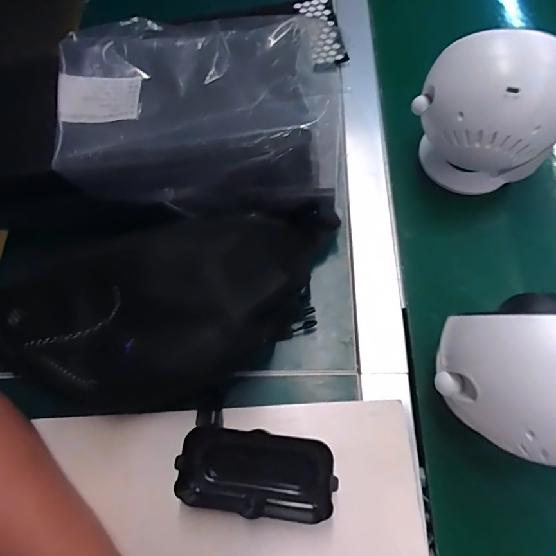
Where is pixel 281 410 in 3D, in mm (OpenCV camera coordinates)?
(3, 107, 315)

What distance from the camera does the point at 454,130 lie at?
0.993 feet

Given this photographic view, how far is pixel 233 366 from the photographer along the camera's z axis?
329mm

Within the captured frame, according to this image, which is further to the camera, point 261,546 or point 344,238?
point 344,238

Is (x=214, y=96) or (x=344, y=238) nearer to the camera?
(x=214, y=96)

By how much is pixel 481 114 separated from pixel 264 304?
8.87 inches

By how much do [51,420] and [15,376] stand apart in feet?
0.179

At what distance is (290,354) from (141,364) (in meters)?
0.122

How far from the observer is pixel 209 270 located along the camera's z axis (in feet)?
1.023

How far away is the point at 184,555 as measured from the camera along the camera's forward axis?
27.9cm

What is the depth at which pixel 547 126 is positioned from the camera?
27.7cm

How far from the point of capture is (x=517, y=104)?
270 mm

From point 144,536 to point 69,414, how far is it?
0.378ft

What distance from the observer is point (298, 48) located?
336mm

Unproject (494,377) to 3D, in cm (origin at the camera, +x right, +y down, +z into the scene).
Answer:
(12.3, 5.6, 21.6)

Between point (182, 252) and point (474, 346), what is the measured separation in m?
0.214

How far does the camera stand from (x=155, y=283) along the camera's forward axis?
308mm

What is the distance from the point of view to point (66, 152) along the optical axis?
29.3 centimetres

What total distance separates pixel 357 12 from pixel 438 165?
24.7cm

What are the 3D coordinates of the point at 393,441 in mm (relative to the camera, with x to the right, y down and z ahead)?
(89, 125, 296)

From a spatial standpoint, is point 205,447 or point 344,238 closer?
point 205,447
